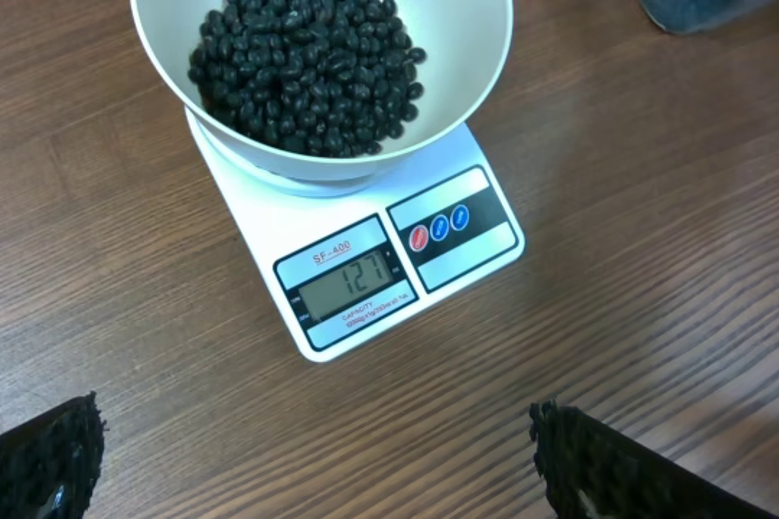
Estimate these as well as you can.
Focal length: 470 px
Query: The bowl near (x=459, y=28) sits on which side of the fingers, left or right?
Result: Right
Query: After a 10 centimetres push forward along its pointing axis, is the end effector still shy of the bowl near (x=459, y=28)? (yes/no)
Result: Yes
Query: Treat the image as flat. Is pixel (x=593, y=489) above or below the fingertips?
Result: Below
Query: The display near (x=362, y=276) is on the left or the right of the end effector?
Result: Right
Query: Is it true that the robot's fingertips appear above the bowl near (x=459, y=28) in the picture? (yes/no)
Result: No
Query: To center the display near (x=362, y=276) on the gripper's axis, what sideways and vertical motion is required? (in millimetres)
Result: Right: 18 millimetres, down: 53 millimetres
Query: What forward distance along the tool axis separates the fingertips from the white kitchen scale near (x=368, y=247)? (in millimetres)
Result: 173 millimetres
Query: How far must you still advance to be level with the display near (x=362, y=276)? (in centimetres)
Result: 16.5 centimetres
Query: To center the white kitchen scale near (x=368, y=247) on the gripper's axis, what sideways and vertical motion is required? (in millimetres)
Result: Right: 22 millimetres, down: 39 millimetres
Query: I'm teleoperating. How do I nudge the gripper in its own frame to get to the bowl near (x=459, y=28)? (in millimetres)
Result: Right: 68 millimetres, up: 74 millimetres, forward: 204 millimetres
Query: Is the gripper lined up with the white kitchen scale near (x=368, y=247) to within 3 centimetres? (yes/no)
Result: No
